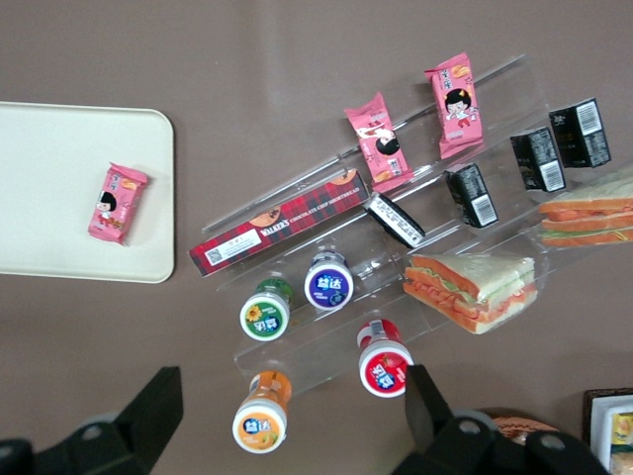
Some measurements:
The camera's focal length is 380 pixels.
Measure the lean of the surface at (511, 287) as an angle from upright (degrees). Approx. 45 degrees.
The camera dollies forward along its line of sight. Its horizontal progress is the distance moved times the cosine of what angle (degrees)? Approx. 81 degrees.
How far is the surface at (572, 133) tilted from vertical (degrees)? Approx. 6 degrees.
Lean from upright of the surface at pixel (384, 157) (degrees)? Approx. 87 degrees.
